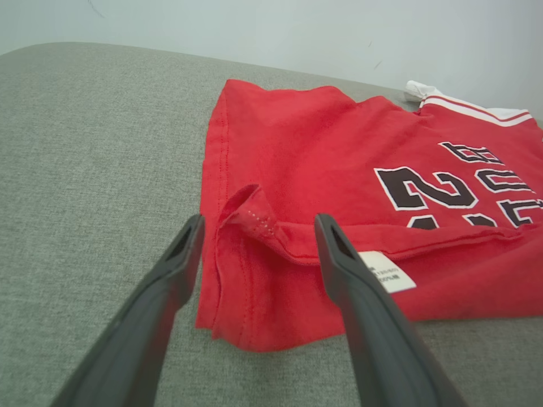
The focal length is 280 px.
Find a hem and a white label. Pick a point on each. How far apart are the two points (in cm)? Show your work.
Hem: pixel (250, 218), depth ≈ 11.7 cm
White label: pixel (387, 271), depth ≈ 12.0 cm
Offset in the image plane ≈ 6.4 cm
Depth offset = 12.0 − 11.7 = 0.3 cm
Distance = √(offset in the image plane² + depth offset²) = √(6.4² + 0.3²) = 6.4 cm
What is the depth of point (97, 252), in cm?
14.4
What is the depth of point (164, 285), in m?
0.07
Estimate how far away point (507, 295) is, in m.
0.15
